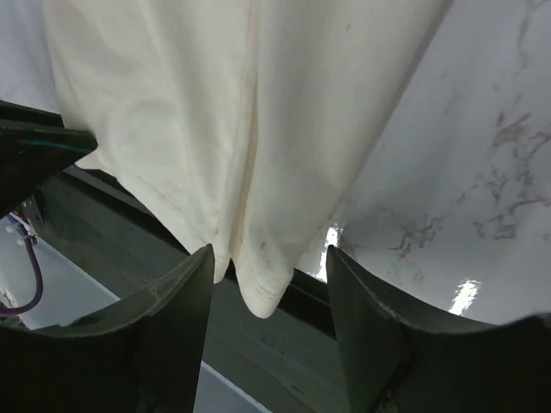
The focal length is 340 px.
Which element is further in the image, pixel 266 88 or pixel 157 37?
pixel 157 37

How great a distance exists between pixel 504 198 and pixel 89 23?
0.210 m

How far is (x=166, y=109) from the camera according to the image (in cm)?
16.7

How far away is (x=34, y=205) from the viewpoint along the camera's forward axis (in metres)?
0.341

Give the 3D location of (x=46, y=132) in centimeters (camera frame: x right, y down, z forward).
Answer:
(-13.3, -4.4, 19.5)

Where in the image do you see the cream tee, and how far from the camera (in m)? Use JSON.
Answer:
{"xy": [241, 112], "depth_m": 0.135}

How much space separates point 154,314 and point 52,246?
385mm

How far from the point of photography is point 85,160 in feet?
0.769

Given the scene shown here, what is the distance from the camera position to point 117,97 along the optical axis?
0.599 ft

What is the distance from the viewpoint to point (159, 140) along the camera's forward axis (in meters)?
0.181

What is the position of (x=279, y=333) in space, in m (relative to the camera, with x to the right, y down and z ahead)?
(0.003, 0.078, 0.207)

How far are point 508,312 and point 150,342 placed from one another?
122 mm

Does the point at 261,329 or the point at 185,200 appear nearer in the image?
the point at 185,200

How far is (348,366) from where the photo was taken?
109 mm

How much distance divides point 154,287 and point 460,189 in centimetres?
10.2

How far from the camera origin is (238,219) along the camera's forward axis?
0.157 metres

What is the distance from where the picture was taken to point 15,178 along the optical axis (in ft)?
0.646

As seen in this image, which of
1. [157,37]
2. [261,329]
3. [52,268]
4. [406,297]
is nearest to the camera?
[406,297]
